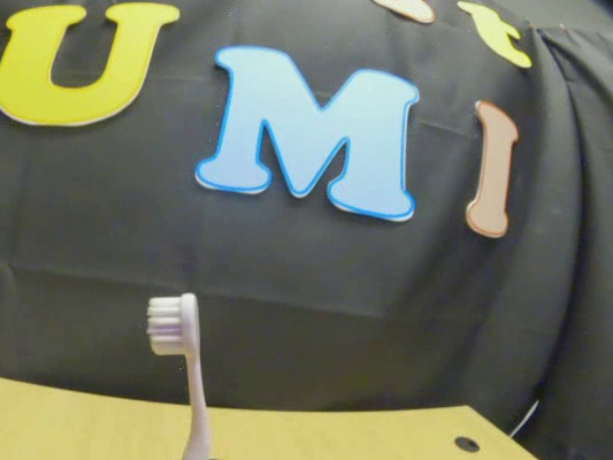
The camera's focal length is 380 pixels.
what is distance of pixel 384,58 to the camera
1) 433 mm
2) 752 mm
2
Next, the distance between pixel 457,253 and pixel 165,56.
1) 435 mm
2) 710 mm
2
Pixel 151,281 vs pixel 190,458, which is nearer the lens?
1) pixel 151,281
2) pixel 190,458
2
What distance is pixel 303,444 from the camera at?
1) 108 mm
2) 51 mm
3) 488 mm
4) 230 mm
3
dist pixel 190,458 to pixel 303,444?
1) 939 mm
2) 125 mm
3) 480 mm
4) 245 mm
3
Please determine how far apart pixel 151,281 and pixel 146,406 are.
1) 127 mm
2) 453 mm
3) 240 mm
3
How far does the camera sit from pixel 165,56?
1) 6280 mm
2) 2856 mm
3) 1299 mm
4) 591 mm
4
